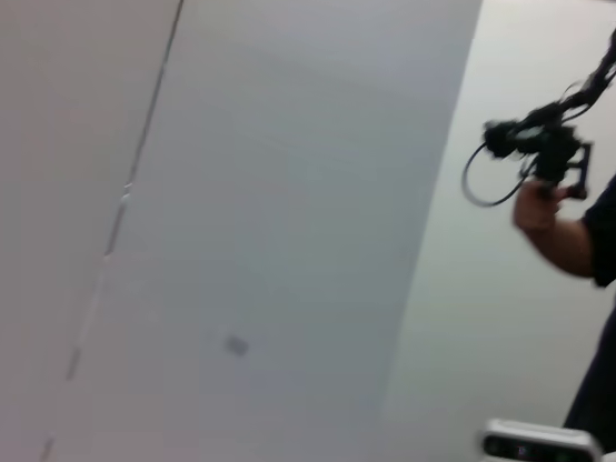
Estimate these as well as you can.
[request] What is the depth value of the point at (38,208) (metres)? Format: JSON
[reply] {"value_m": 0.702}
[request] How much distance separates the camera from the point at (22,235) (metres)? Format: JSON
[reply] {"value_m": 0.683}
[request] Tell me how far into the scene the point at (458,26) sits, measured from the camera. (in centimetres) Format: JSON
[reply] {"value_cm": 94.7}
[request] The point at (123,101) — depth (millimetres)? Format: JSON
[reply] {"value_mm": 861}
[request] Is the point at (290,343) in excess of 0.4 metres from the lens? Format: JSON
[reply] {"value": true}
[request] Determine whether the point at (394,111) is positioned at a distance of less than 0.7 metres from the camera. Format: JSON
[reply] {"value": false}
